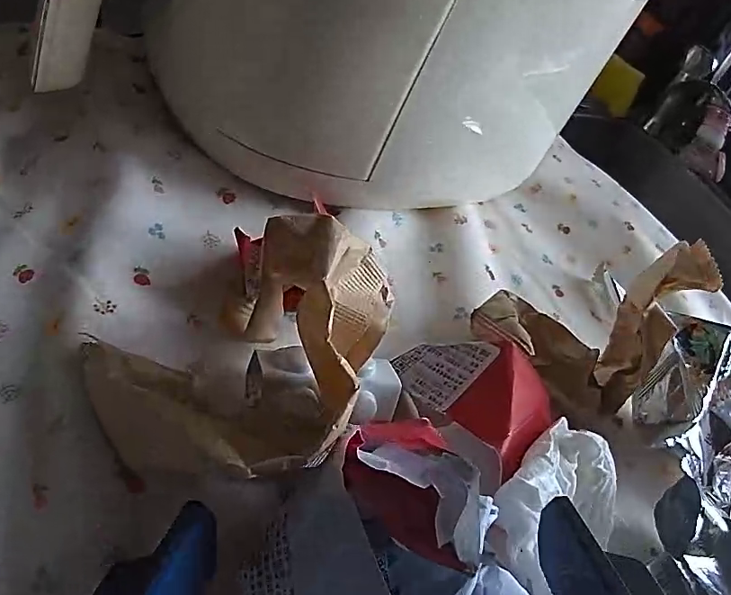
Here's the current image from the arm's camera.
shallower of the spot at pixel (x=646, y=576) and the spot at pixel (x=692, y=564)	The spot at pixel (x=646, y=576).
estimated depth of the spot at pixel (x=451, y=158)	9 in.
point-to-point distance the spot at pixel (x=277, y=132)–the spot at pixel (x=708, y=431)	8 in.
